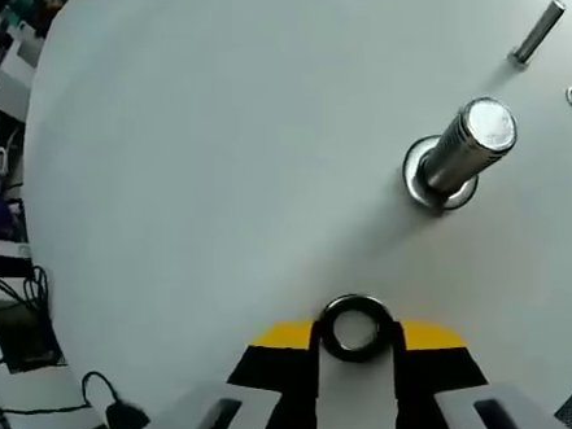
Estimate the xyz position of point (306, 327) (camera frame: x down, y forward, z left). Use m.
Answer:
(0.045, 0.104, -0.007)

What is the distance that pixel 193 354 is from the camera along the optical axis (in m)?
0.144

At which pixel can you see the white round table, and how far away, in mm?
(245, 81), 157 mm

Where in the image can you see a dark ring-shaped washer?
[356, 327]

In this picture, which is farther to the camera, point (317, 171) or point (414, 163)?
point (317, 171)

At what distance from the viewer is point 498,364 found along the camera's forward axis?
0.320 feet

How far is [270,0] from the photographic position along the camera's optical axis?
0.543 ft

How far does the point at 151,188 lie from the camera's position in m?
0.165

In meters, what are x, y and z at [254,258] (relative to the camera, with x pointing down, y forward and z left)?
(0.022, 0.140, 0.016)

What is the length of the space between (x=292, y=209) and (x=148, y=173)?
10.5 centimetres

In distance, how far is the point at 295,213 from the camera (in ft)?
0.450

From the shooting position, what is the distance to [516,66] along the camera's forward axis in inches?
4.38

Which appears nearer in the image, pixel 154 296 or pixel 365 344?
pixel 365 344

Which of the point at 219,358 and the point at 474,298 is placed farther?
the point at 219,358

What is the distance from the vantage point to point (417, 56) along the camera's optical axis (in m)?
0.130

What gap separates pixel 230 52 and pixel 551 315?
10.42 inches

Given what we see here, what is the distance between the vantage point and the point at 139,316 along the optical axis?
0.158m

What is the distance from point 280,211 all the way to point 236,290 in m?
0.048

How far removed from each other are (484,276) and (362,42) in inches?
6.05
